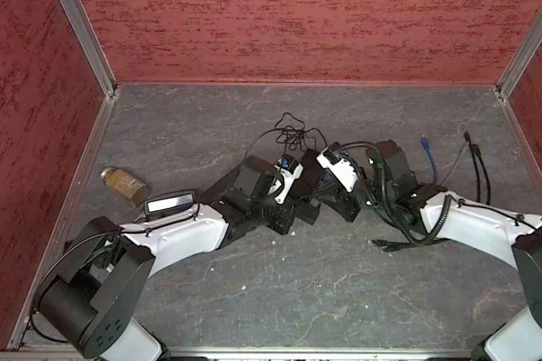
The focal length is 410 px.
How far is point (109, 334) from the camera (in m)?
0.464
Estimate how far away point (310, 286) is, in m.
0.866
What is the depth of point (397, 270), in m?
0.893
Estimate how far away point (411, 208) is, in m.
0.672
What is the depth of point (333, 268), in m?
0.894
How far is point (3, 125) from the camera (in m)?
0.812
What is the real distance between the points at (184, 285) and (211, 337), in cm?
12.2
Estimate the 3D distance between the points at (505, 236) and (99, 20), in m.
1.059
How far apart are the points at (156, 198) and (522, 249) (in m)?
0.755
